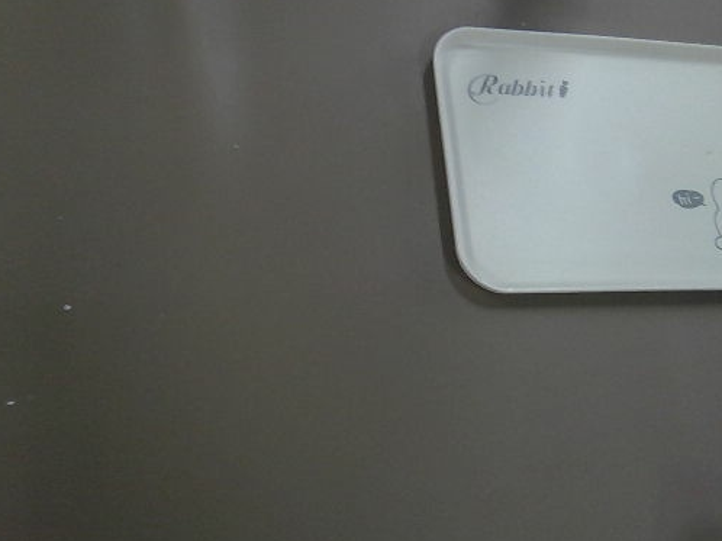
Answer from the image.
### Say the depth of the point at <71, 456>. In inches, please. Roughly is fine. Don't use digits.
sixteen inches

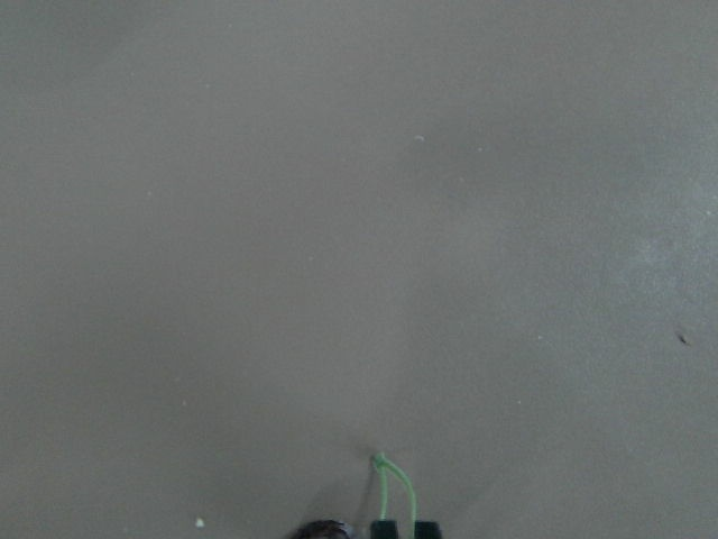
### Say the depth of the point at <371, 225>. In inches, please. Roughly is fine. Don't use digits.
eight inches

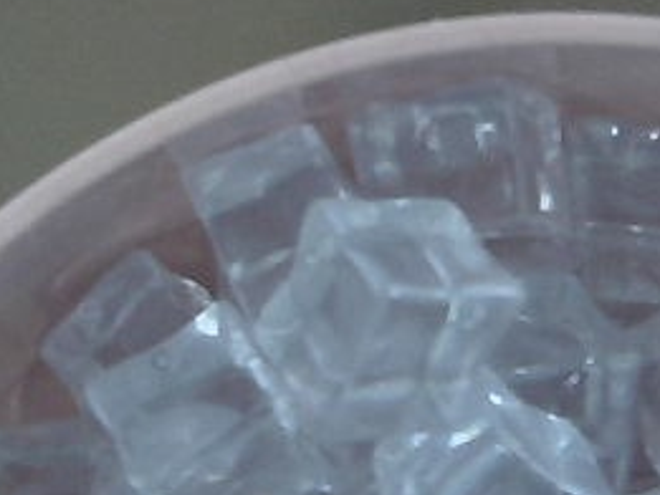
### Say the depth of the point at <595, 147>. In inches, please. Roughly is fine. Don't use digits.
six inches

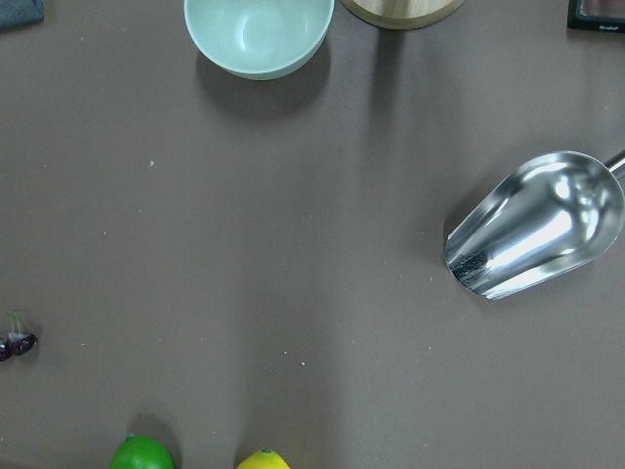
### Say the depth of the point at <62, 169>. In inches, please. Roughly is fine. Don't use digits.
eighteen inches

